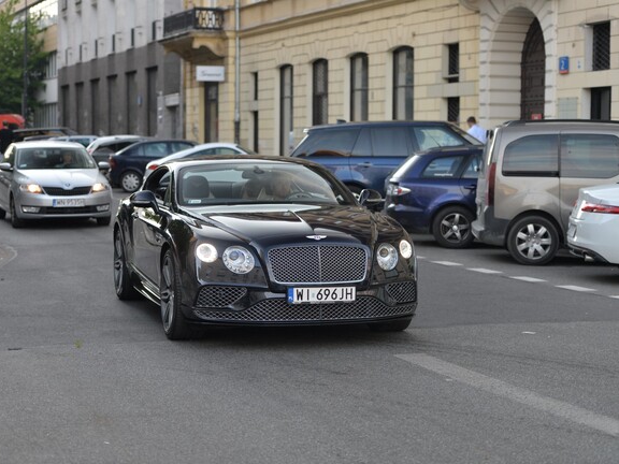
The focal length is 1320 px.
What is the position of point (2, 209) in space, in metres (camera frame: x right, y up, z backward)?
(-5.90, 0.42, -25.29)

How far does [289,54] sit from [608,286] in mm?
29427

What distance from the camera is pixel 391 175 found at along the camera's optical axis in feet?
67.0

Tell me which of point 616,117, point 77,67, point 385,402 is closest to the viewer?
point 385,402

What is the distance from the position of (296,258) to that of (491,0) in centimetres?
2282

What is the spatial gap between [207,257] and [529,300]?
4410mm

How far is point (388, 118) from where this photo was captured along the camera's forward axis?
118 ft

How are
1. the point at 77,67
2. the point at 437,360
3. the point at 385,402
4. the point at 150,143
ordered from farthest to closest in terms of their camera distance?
the point at 77,67, the point at 150,143, the point at 437,360, the point at 385,402

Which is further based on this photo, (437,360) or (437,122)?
(437,122)

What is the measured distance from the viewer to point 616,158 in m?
16.4

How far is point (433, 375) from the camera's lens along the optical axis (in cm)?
840

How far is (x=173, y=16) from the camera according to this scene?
1913 inches

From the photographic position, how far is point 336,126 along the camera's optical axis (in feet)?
75.5

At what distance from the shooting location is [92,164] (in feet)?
80.6

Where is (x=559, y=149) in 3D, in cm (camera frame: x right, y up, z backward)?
(312, 103, -1651)

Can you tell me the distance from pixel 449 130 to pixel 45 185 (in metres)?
7.13

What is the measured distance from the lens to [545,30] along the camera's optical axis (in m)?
29.2

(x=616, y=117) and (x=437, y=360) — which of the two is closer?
(x=437, y=360)

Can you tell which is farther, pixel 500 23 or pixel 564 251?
pixel 500 23

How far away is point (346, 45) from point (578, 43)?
38.5 ft

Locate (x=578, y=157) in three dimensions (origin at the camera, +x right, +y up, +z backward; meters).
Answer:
(3.37, 0.93, -16.51)

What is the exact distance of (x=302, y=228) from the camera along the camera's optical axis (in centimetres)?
966

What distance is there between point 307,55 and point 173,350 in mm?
32527
